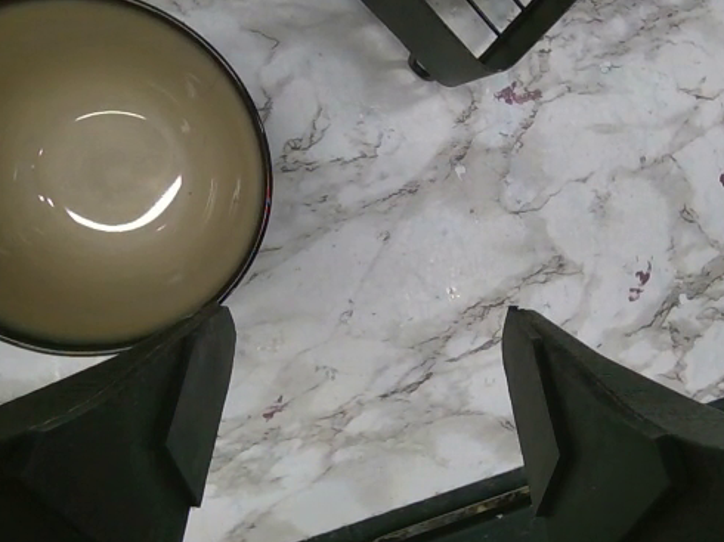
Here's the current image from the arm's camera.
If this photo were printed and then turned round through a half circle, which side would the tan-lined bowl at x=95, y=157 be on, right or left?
right

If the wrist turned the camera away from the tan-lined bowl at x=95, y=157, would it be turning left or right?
right

